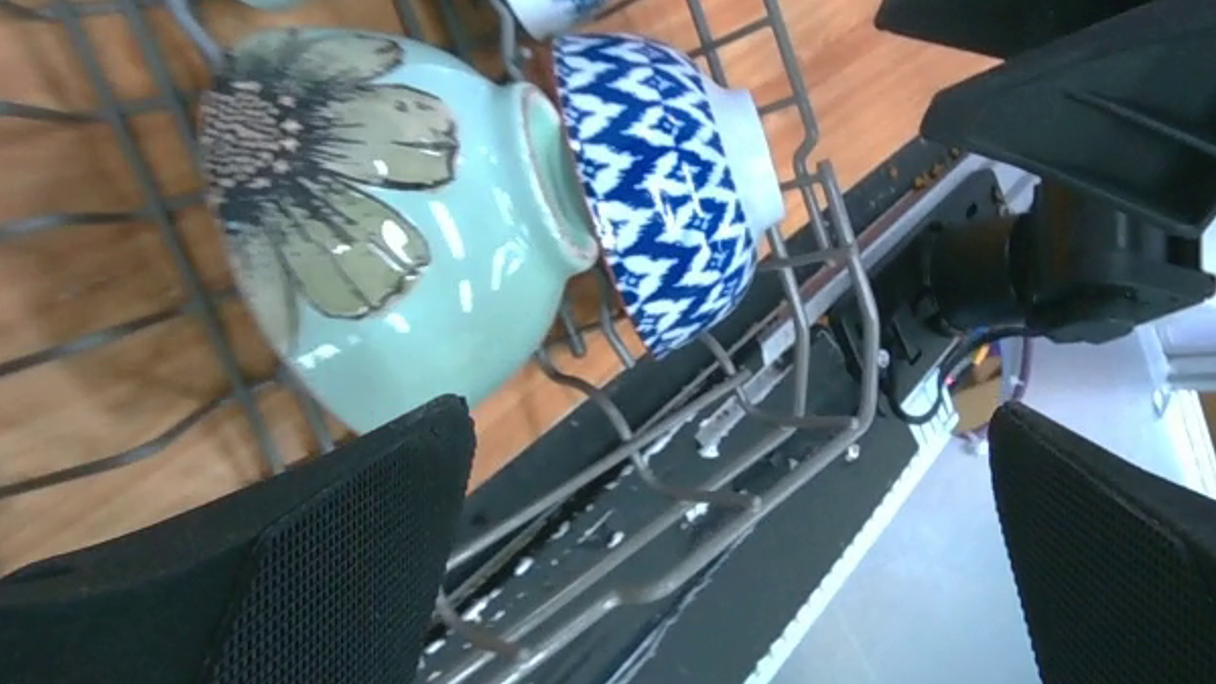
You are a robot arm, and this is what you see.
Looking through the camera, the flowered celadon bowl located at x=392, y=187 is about 7.8 in away.
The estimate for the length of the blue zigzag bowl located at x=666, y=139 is 3.7 in.
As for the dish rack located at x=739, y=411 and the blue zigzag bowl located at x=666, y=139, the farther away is the dish rack.
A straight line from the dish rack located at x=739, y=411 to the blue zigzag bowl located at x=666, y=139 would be 7.1 in long.
